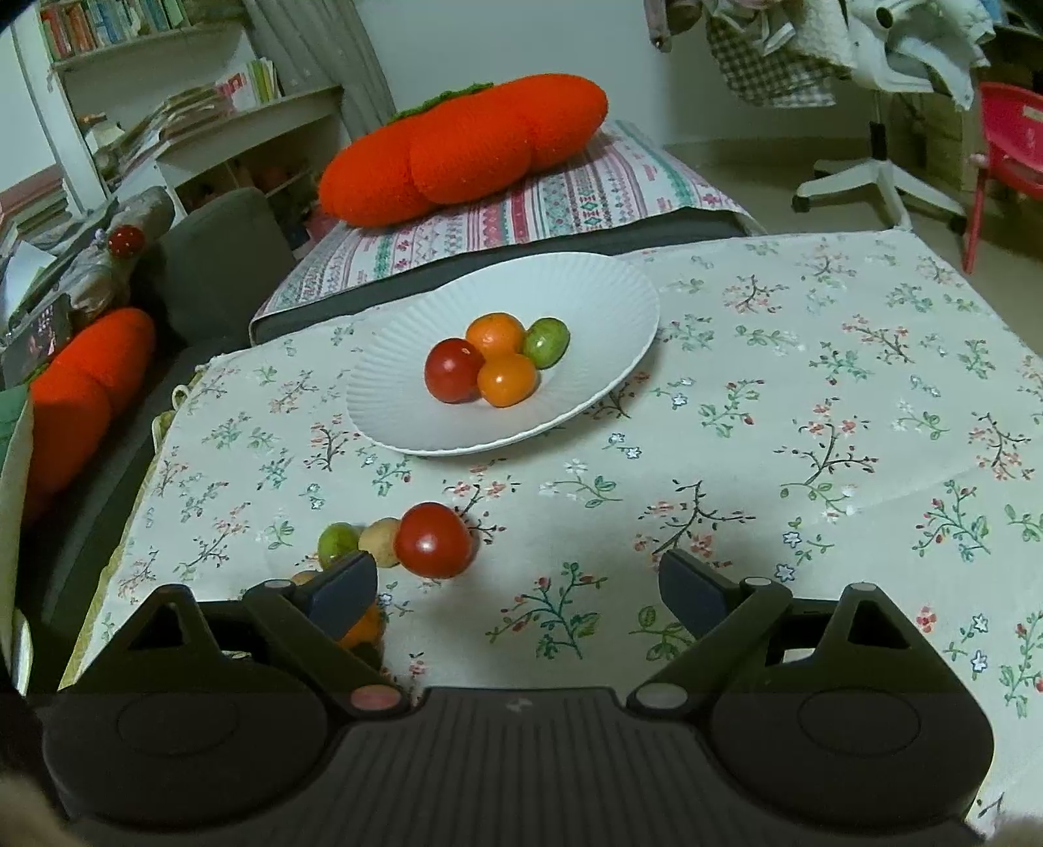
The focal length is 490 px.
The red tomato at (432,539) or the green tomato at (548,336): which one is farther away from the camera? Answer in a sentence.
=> I'd go with the green tomato.
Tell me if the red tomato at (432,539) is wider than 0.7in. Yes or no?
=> yes
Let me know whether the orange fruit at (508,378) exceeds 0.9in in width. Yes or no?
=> yes
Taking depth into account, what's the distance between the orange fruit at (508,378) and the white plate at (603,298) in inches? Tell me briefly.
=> Estimated: 4in.
